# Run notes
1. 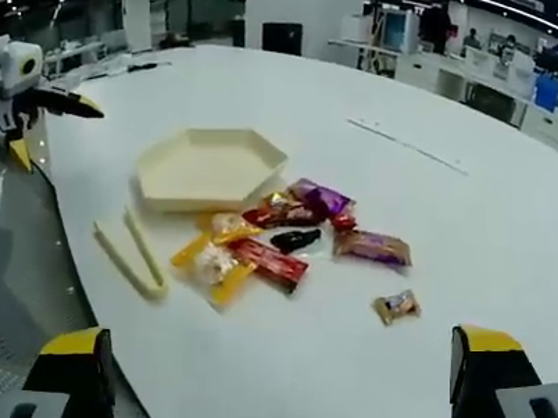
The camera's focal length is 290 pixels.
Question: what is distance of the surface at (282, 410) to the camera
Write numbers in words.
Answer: one hundred seventy-six millimetres

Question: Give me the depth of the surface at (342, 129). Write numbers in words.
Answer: five hundred eighty-four millimetres

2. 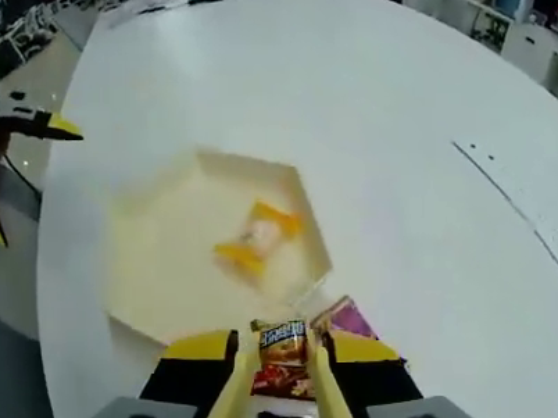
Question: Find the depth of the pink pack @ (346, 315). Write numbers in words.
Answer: two hundred twenty-two millimetres

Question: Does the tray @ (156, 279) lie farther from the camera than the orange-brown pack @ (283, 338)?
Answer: yep

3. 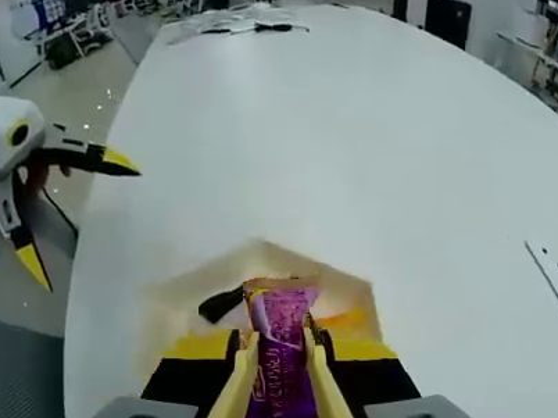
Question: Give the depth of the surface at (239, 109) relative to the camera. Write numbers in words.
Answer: five hundred thirty millimetres

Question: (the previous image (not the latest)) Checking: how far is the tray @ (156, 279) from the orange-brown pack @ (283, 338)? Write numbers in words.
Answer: one hundred seventy-six millimetres

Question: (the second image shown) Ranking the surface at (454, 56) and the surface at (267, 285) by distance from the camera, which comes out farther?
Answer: the surface at (454, 56)

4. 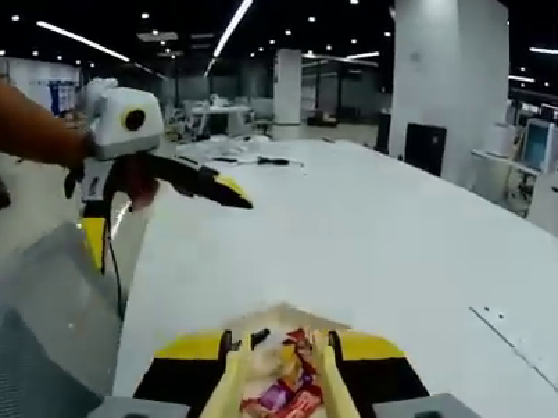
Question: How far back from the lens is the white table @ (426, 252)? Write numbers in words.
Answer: six hundred twenty-four millimetres

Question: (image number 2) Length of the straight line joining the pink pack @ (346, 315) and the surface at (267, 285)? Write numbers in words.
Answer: seventy-two millimetres

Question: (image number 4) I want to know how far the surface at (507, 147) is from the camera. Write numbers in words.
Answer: one thousand nine hundred seventy-six millimetres

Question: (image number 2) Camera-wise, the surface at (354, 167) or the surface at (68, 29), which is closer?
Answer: the surface at (354, 167)

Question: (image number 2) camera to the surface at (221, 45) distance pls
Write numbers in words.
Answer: five hundred ninety millimetres

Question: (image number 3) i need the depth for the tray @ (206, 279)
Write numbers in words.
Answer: two hundred sixty-nine millimetres

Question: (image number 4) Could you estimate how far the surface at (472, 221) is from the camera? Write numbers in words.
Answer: seven hundred seventy-eight millimetres

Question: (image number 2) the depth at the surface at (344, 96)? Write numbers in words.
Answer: four hundred thirty-nine millimetres

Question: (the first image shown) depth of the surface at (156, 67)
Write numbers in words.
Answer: one thousand one hundred sixty-two millimetres

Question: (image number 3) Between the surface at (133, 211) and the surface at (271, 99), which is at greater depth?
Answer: the surface at (271, 99)

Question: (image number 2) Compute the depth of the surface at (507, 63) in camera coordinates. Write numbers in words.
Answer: six hundred twenty-one millimetres

